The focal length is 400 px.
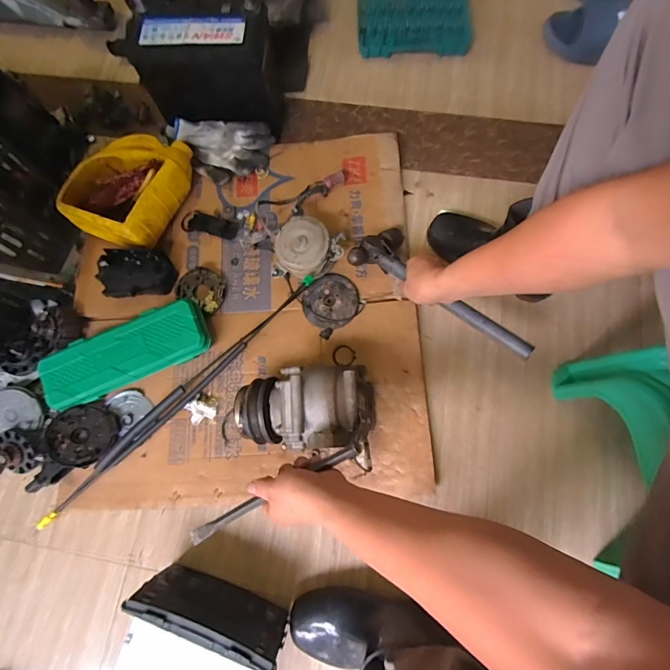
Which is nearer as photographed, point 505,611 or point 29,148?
point 505,611

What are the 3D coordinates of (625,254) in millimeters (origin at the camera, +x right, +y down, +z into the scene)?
(253, -70, 347)

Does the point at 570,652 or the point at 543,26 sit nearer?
the point at 570,652

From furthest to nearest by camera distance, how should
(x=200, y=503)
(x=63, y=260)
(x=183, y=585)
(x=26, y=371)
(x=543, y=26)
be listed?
1. (x=543, y=26)
2. (x=63, y=260)
3. (x=26, y=371)
4. (x=200, y=503)
5. (x=183, y=585)

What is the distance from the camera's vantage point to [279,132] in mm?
850

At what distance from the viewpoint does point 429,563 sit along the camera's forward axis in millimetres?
314

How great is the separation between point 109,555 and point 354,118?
94.6 cm

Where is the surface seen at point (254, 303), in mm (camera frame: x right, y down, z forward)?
(-151, -60, 755)

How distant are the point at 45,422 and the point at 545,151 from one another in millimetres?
1103

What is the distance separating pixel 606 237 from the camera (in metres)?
0.352

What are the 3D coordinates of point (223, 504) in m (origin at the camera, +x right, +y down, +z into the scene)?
(-0.183, 0.277, 0.655)

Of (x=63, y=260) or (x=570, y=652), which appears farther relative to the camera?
(x=63, y=260)

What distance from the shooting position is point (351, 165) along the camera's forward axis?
2.664ft

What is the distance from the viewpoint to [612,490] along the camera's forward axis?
0.645m

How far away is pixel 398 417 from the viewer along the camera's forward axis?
672 mm

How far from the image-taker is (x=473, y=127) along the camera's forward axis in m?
0.851

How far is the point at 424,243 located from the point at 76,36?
984mm

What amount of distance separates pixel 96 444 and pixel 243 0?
2.602ft

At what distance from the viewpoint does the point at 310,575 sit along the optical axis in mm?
627

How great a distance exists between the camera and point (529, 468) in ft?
2.149

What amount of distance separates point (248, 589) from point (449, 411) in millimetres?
433

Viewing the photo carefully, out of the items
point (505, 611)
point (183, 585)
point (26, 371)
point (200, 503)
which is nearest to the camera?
point (505, 611)

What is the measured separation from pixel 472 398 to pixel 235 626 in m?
0.487
